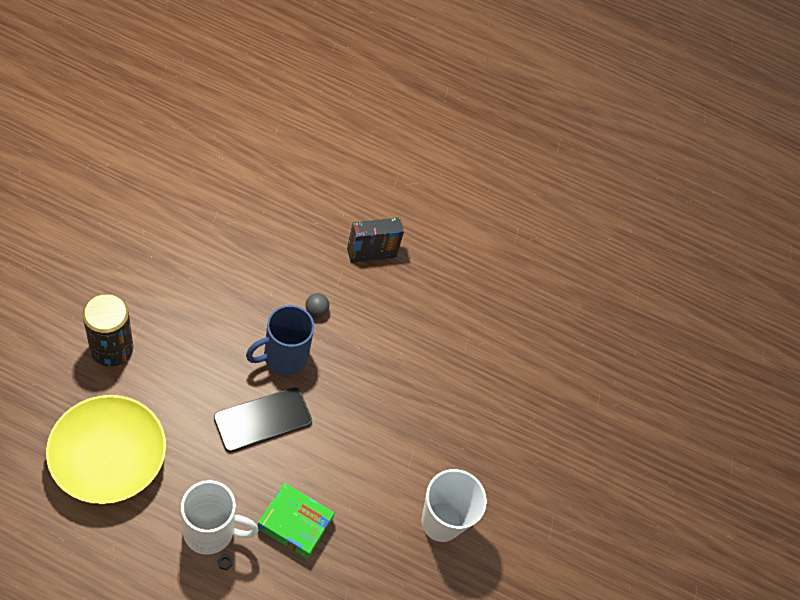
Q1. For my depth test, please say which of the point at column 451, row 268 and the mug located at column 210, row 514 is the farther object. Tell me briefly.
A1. The more distant is the point at column 451, row 268.

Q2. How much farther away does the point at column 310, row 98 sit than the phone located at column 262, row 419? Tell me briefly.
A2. 35 cm, approximately.

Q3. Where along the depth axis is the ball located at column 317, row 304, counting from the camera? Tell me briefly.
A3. Roughly 166 cm from the viewpoint.

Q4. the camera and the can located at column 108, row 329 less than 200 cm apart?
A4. yes

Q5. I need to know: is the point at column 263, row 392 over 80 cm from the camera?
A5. yes

